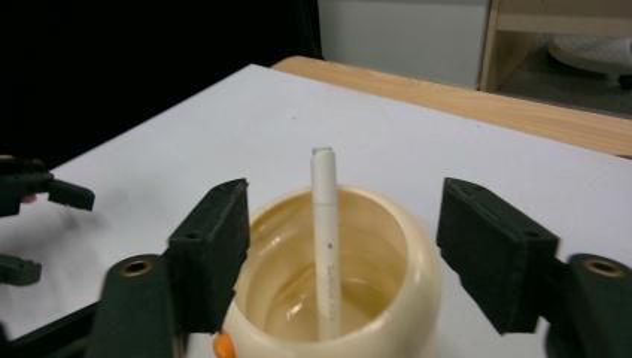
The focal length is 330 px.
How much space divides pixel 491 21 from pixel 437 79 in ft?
1.04

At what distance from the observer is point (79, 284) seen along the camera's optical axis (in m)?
0.29

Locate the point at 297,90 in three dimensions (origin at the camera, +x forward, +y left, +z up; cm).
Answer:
(48.5, 2.7, 13.2)

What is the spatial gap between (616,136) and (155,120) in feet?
1.91

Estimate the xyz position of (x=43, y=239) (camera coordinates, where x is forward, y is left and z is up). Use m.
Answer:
(0.342, 0.288, -0.065)

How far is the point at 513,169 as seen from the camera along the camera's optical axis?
0.948 feet

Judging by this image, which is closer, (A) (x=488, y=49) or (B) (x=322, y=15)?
(A) (x=488, y=49)

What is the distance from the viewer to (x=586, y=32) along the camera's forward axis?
1086 mm

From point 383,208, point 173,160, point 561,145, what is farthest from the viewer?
point 173,160

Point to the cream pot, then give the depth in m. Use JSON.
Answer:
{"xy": [403, 297], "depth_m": 0.120}

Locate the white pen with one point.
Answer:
(325,246)

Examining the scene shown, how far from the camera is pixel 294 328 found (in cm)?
21.3

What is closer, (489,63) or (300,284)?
(300,284)

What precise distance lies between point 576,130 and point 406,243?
1.057 ft

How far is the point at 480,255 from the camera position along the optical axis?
3.11 inches

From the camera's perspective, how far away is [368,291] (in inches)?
8.03

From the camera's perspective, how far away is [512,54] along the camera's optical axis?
1484 millimetres

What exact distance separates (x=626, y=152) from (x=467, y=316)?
249 millimetres

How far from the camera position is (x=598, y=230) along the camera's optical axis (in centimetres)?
23.0
